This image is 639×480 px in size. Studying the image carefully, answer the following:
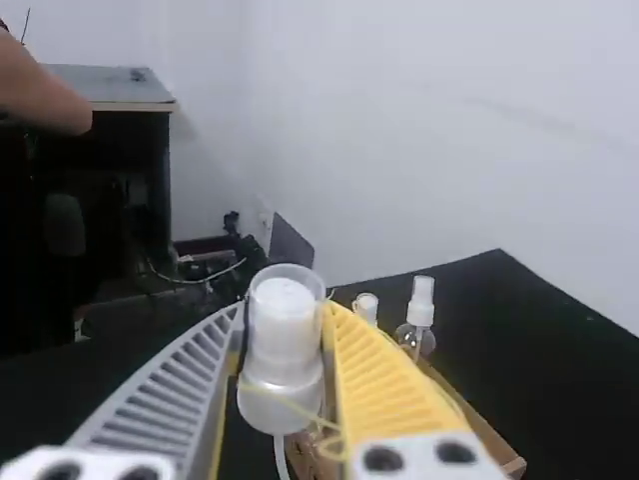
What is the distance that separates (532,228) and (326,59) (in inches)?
24.20

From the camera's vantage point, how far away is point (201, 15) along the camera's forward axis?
56.03 inches

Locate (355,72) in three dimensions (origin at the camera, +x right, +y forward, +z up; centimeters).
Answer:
(10.3, 96.1, 33.9)

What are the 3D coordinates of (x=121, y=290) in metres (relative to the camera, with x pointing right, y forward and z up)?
(-0.488, 1.190, -0.151)

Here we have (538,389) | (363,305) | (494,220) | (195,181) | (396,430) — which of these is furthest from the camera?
(195,181)

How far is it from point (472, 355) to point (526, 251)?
0.240 meters

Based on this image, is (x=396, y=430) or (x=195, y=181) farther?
(x=195, y=181)

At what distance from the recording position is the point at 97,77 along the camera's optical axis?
4.823 feet

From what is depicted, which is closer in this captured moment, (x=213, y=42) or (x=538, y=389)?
(x=538, y=389)

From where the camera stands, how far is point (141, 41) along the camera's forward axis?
1492 mm

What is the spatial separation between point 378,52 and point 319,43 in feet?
0.732

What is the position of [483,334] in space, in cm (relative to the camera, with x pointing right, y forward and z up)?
(21.6, 55.7, -12.5)

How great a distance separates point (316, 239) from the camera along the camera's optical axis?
1.201 metres

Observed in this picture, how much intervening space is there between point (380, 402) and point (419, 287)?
0.284 m

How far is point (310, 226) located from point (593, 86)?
757mm

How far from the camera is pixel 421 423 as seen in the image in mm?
85

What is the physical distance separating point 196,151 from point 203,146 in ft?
0.100

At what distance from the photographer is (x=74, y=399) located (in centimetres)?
41.2

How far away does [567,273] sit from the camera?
634mm

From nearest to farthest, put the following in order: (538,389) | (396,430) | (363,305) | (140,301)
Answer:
(396,430) → (363,305) → (538,389) → (140,301)

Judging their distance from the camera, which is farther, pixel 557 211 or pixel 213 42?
pixel 213 42

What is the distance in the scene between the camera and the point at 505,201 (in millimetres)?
700

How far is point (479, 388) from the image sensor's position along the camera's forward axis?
48.3 centimetres
